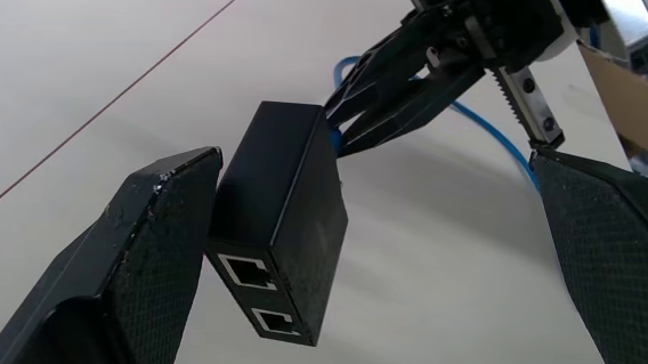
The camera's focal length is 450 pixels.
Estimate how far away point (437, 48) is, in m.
0.178
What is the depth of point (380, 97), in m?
0.163
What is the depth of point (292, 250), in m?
0.101
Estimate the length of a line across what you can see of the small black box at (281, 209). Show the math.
True size ~ 5.9 cm
Edges: (253, 325), (308, 104)
Apparent size = sqrt((308 - 253)**2 + (325 - 104)**2) = 228 px
